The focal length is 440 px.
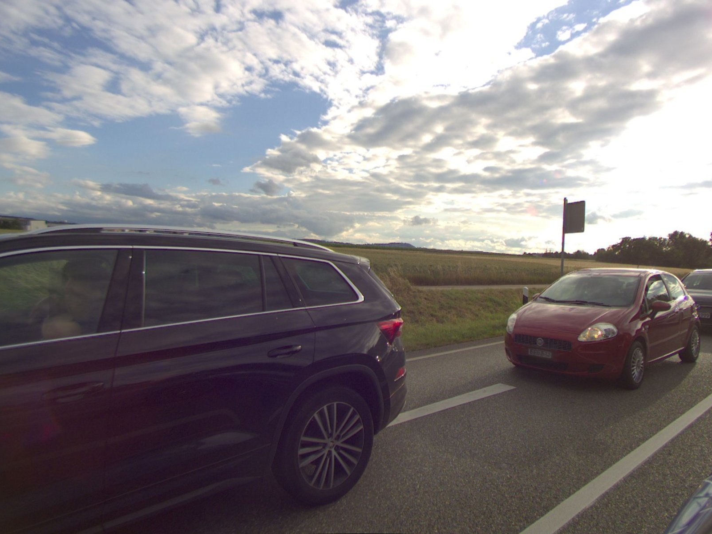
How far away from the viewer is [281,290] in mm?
2748

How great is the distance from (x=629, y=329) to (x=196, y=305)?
16.6ft

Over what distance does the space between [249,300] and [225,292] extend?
0.51 ft

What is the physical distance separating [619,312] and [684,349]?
2.15 meters

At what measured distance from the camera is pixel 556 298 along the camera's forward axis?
6.34 metres

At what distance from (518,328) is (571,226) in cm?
1057

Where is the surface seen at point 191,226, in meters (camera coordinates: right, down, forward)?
(-0.96, -0.23, 2.60)

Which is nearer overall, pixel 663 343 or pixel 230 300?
pixel 230 300

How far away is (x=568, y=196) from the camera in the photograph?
1481 centimetres

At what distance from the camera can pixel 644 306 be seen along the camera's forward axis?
18.9 ft

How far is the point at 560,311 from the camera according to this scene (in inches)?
227

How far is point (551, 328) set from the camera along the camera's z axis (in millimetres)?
5502

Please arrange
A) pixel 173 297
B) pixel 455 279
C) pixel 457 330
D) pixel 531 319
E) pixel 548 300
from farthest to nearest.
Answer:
pixel 455 279
pixel 457 330
pixel 548 300
pixel 531 319
pixel 173 297

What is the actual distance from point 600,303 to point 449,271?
53.6ft

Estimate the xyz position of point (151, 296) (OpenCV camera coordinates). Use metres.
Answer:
(-1.08, 0.15, 2.35)

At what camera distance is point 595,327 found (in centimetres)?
536

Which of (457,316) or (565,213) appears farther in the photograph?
(565,213)

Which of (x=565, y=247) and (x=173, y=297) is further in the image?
(x=565, y=247)

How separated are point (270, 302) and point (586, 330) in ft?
14.0

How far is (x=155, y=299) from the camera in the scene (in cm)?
213

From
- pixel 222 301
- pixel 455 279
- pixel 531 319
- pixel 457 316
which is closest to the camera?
pixel 222 301

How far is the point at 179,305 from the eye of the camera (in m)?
2.41

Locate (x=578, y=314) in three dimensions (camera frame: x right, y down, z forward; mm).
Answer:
(2837, 584, 5587)
